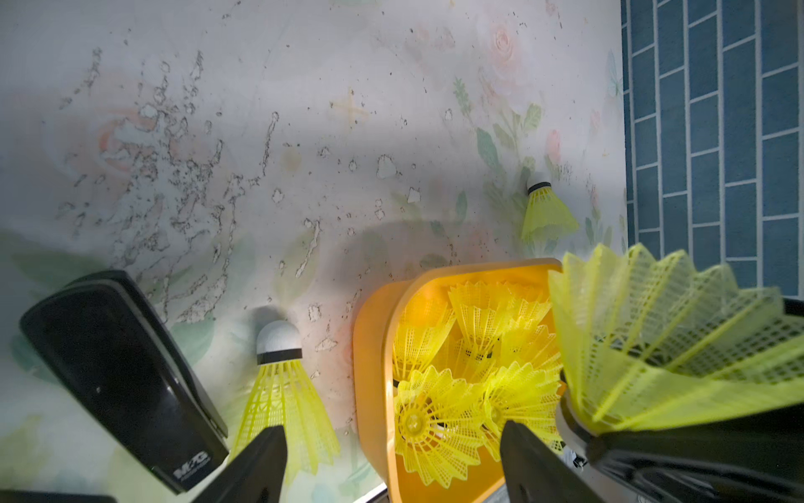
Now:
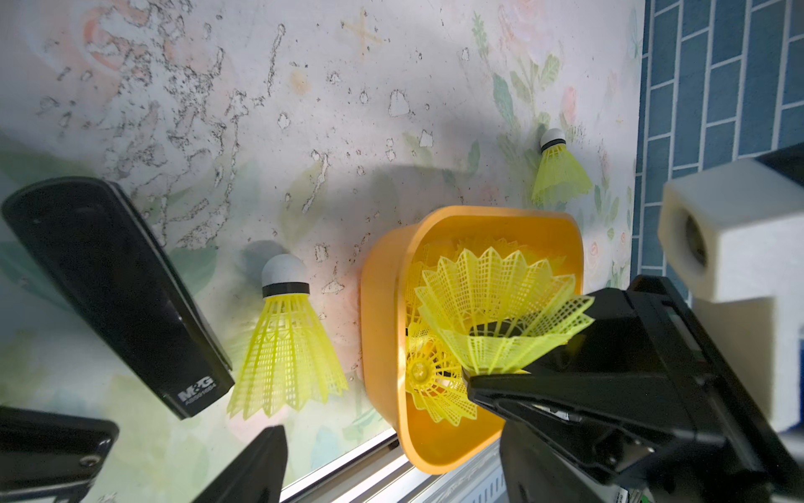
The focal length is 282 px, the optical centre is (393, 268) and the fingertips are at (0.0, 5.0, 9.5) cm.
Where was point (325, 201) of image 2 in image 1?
[317, 264]
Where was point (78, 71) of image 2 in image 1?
[93, 177]
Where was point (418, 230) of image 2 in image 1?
[404, 294]
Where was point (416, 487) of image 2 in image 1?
out of view
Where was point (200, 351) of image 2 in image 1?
[195, 428]
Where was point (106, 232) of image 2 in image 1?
[111, 329]
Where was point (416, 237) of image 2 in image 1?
[402, 301]
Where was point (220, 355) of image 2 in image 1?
[215, 425]
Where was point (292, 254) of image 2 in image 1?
[285, 318]
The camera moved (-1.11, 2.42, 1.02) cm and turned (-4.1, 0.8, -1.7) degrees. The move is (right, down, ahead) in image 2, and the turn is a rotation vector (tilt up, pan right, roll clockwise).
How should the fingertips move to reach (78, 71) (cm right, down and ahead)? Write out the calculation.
Match in image 1: (93, 177)
Lens distortion: small, but non-square pixels can throw off triangulation
Estimated depth ≈ 12.3 cm
Right of the camera ≈ -13.7 cm
Down from the camera ≈ -8.1 cm
From the fingertips = (right, down, depth) - fingertips = (-13.7, -8.1, 12.3) - (0.0, 5.0, 9.5) = (-13.7, -13.1, 2.8) cm
Between the fingers? no
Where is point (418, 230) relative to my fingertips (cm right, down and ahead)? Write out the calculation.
Match in image 1: (404, 294)
Lens distortion: small, but non-square pixels can throw off triangulation
Estimated depth ≈ 16.1 cm
Right of the camera ≈ 1.4 cm
Down from the camera ≈ -2.0 cm
From the fingertips = (right, down, depth) - fingertips = (1.4, -2.0, 16.1) - (0.0, 5.0, 9.5) = (1.4, -7.0, 6.6) cm
Between the fingers? no
